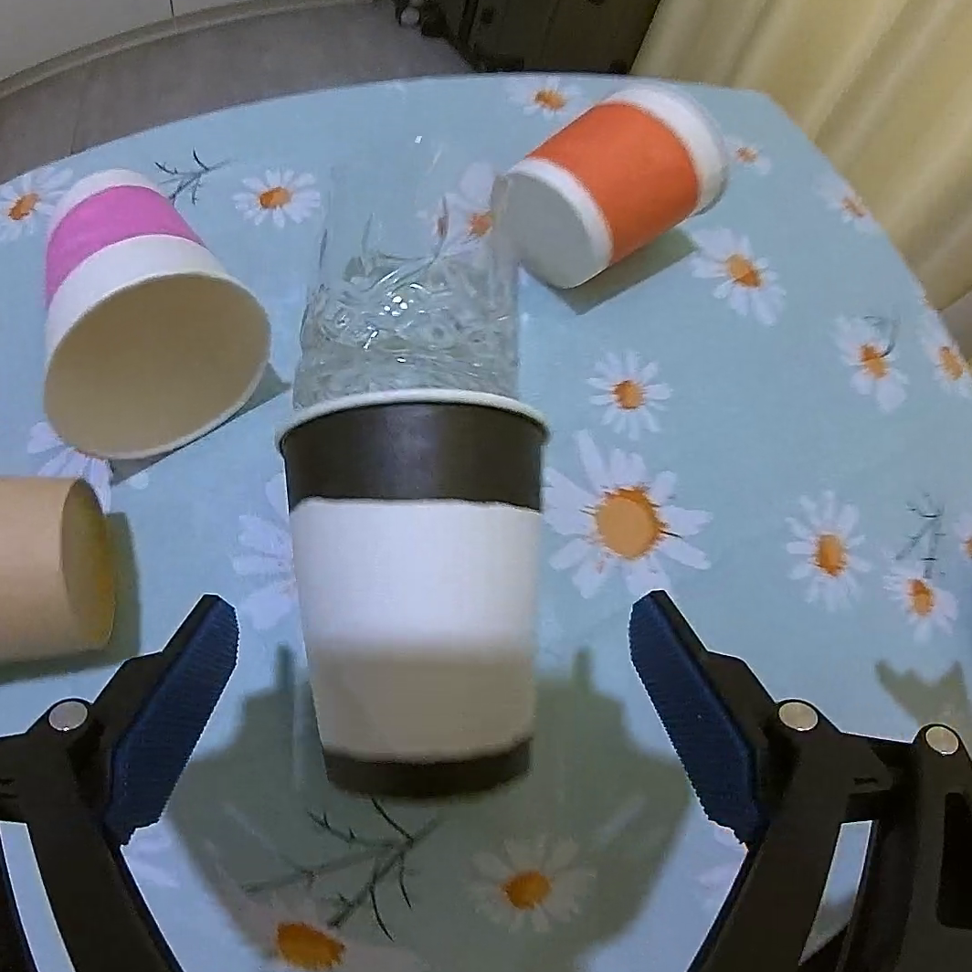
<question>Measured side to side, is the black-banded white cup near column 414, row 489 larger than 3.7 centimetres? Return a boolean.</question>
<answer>True</answer>
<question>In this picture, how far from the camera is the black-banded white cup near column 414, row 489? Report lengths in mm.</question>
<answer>Approx. 120 millimetres.</answer>
